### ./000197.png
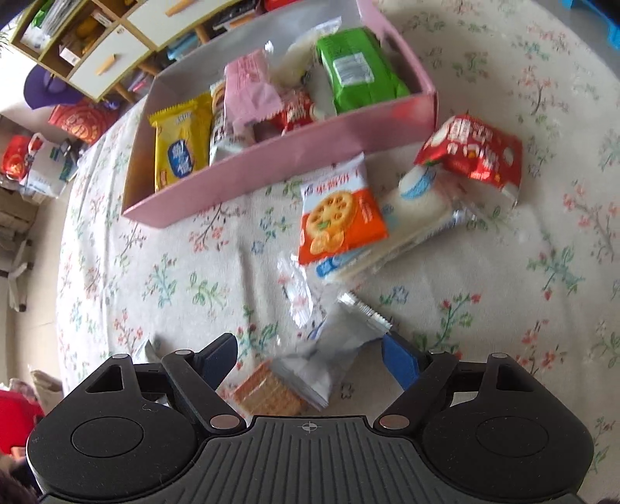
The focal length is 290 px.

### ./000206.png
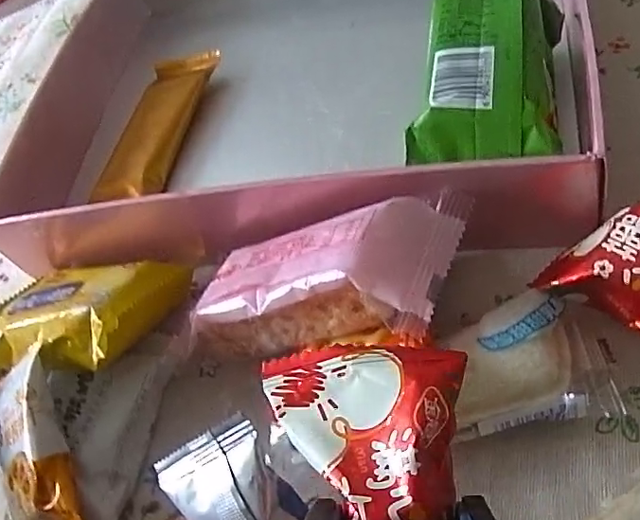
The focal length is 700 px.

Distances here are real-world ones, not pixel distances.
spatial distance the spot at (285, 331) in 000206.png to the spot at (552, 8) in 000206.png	16.8 cm
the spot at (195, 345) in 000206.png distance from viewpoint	24.7 cm
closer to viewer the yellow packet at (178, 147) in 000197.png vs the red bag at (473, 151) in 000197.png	the red bag
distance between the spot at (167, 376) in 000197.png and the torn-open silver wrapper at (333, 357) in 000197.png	9.6 cm
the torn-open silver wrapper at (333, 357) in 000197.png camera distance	15.3 cm
